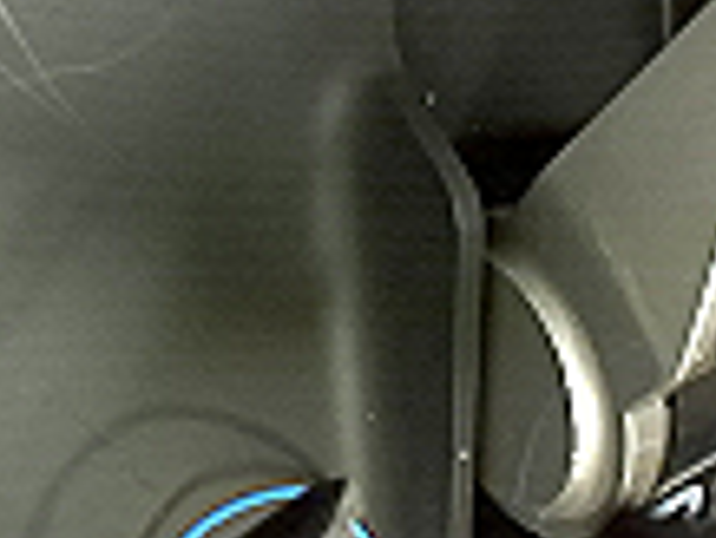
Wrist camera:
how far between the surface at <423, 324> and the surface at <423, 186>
48 mm
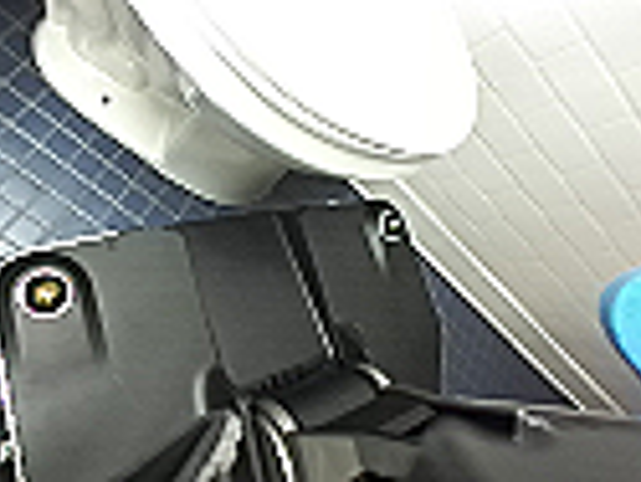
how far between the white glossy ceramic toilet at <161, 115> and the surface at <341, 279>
484 mm
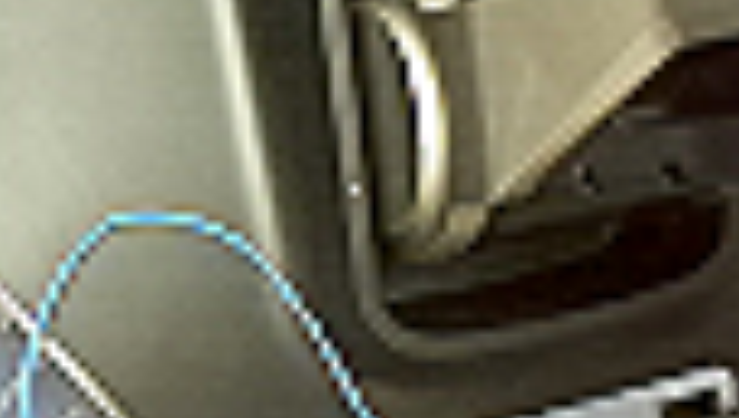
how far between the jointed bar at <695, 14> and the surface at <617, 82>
31 mm
